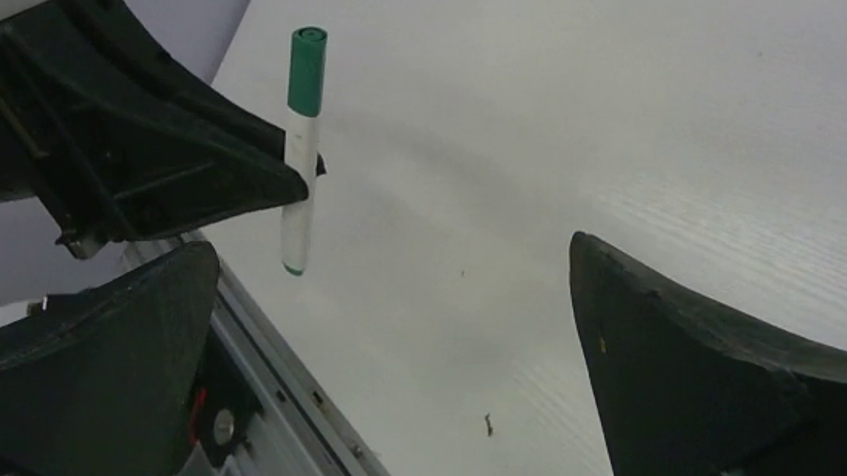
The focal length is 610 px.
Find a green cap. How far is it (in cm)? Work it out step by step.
Position in the image: (308, 54)
Edges: (303, 115), (310, 28)
Apparent size = sqrt((310 - 303)^2 + (115 - 28)^2) = 87 px
Real size ≈ 3.1 cm
Depth = focal length * real size / apparent size = 610 * 3.1 / 87 = 21.7 cm
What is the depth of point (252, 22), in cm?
73.2
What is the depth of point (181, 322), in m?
0.126
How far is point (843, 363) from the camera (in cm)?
7.2
